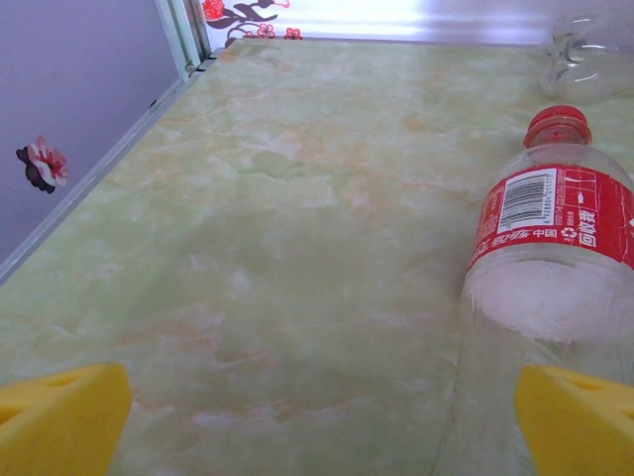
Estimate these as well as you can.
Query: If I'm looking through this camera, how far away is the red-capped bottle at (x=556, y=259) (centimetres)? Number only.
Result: 13.3
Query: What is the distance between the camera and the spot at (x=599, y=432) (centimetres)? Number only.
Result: 6.7
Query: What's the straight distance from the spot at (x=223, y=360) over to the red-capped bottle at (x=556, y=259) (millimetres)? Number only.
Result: 141
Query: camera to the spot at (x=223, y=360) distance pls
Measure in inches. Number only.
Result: 6.9
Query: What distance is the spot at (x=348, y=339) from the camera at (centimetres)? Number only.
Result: 17.9
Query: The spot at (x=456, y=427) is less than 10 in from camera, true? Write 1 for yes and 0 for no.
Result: 1
